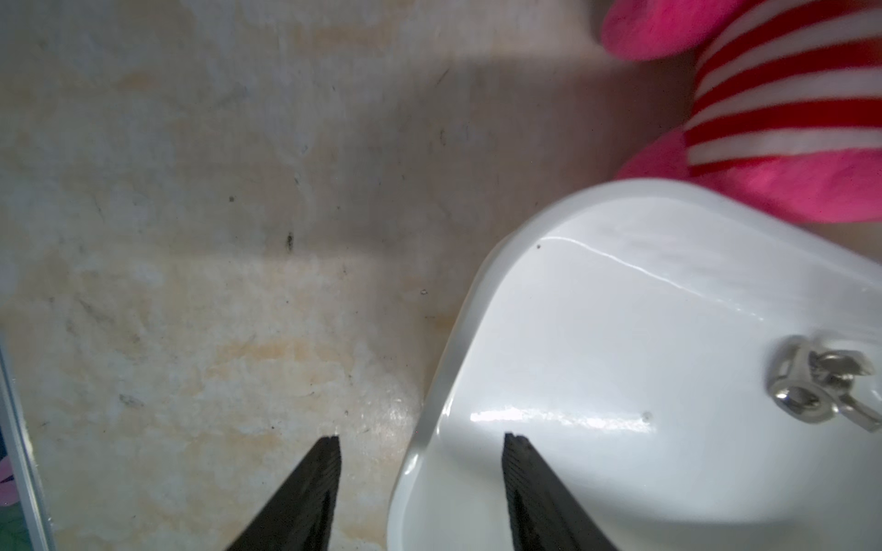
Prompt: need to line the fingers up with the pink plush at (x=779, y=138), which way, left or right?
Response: right

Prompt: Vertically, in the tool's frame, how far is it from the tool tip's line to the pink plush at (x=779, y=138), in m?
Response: up by 0.081 meters

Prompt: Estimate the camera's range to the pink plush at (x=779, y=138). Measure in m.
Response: 0.085 meters

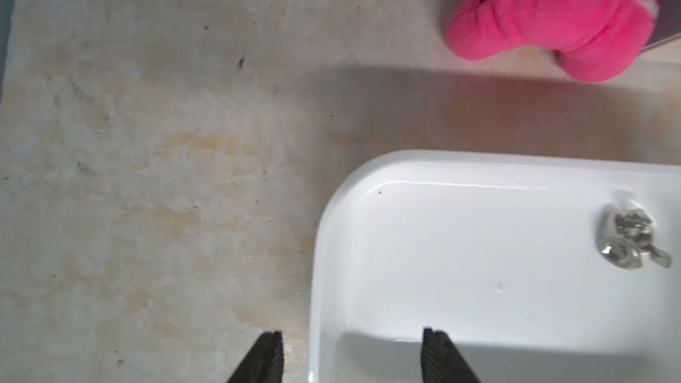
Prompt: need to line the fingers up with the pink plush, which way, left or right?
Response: right

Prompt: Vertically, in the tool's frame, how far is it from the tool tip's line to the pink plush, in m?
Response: up by 0.072 meters

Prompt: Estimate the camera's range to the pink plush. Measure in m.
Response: 0.157 meters

